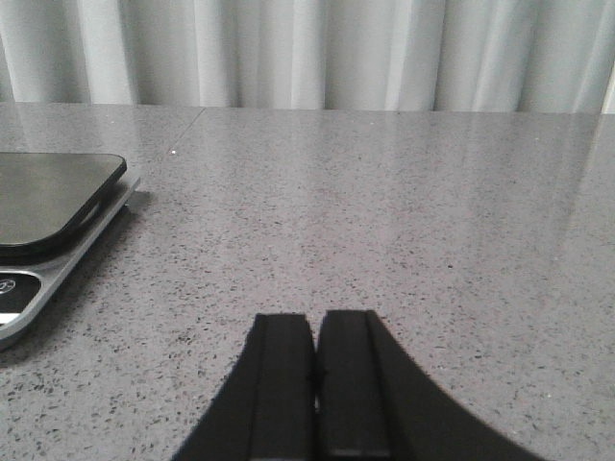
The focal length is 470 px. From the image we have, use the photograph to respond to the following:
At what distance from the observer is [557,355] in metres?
0.233

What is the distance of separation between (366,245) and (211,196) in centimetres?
14.8

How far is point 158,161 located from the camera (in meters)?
0.480

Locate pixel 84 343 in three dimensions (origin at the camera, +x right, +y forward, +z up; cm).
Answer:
(-11.4, 23.7, -6.1)

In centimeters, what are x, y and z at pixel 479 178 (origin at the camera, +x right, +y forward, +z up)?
(15.7, 44.3, 4.0)

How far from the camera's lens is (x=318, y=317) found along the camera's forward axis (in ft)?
0.840

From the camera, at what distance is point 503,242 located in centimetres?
33.3

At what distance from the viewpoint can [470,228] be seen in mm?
352

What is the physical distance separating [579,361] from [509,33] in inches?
20.74

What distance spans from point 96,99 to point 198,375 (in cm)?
61.4

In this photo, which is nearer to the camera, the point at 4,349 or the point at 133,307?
the point at 4,349

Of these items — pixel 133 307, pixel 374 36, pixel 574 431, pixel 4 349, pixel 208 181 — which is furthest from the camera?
pixel 374 36

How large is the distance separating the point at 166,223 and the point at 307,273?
0.416ft

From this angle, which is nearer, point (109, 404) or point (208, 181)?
point (109, 404)

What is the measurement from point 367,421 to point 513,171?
433 mm

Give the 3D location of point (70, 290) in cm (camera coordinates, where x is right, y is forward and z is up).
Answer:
(-14.0, 27.7, -4.1)

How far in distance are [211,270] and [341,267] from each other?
3.24 inches

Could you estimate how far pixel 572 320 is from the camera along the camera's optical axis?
258 millimetres

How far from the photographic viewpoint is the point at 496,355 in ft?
0.760

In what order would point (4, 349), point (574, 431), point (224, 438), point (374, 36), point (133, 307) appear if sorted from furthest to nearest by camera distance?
point (374, 36)
point (133, 307)
point (4, 349)
point (574, 431)
point (224, 438)

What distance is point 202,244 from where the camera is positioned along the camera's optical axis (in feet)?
1.073

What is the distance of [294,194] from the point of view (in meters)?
0.405

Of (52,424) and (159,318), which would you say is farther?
(159,318)
